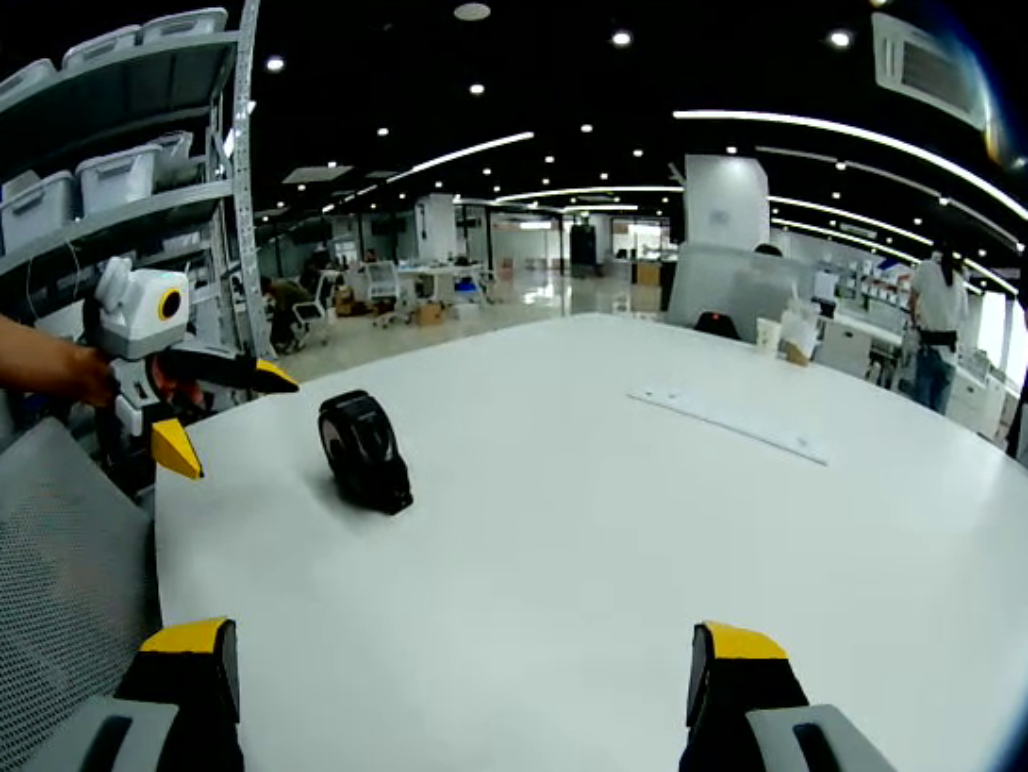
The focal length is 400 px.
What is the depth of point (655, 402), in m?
0.498
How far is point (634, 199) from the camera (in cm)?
482.7
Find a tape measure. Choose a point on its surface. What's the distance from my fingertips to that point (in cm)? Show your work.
Where the fingertips would meet: at (478, 612), depth ≈ 12.5 cm
Tape measure: at (368, 448), depth ≈ 30.7 cm
Forward = object depth − fingertip depth = 30.7 − 12.5 = 18.2 cm
Right of the fingertips ≈ -8.1 cm
Down from the fingertips ≈ -4.7 cm
Straight-line distance = √(forward² + right² + down²) = √(18.2² + (-8.1)² + (-4.7)²) = 20.5 cm
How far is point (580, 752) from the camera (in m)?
0.135
